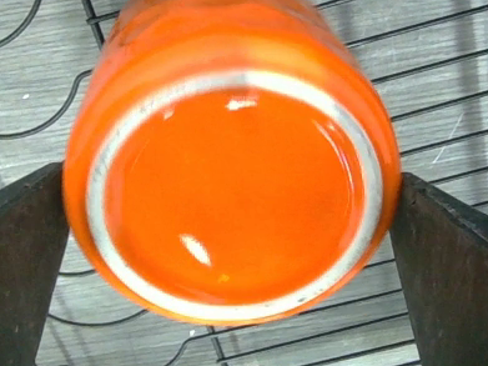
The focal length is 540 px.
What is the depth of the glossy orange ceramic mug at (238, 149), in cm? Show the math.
True span ≈ 7.6 cm
Edges: (88, 91), (392, 210)
Apparent span = √((392 - 88)² + (210 - 91)²) = 326 px
Distance from the camera = focal length × true span / apparent span = 540 × 7.6 / 326 = 12.6 cm
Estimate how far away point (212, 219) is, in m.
0.123
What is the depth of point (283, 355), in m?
0.283
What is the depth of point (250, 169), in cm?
11.9
